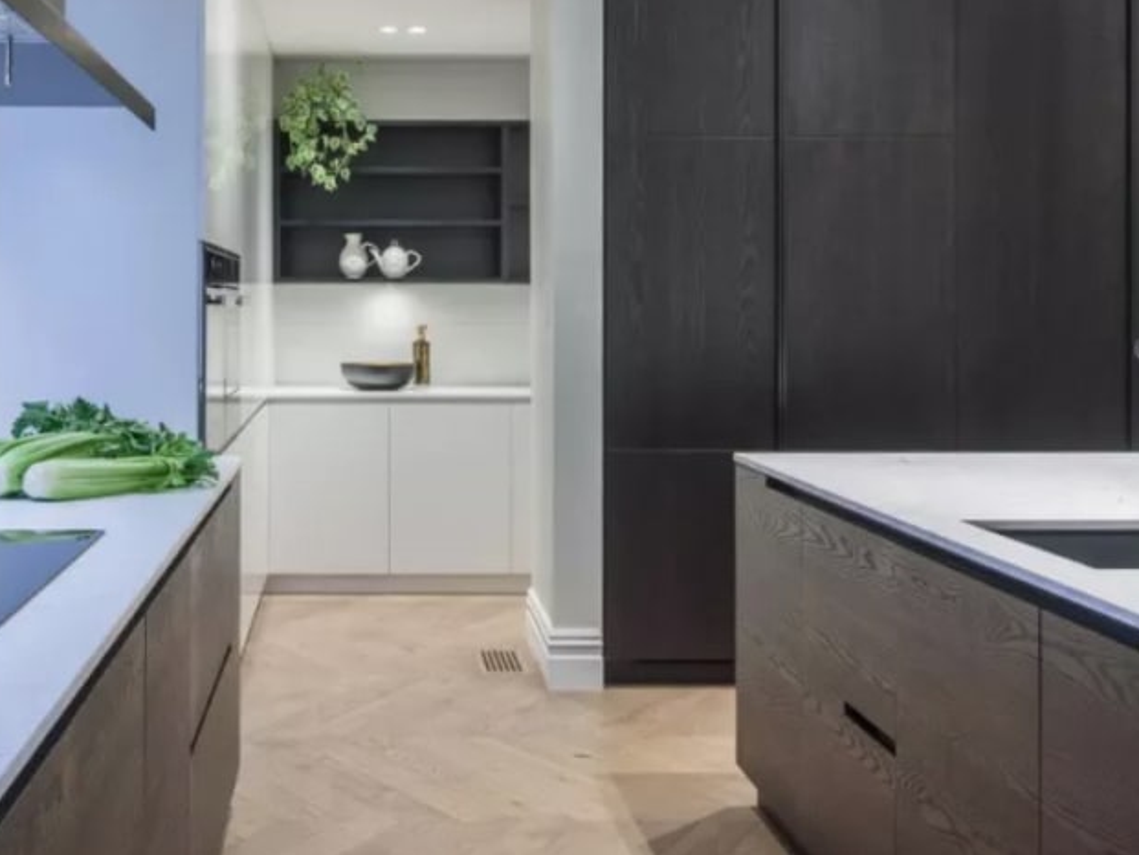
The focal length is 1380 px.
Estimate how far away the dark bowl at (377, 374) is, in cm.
577.0
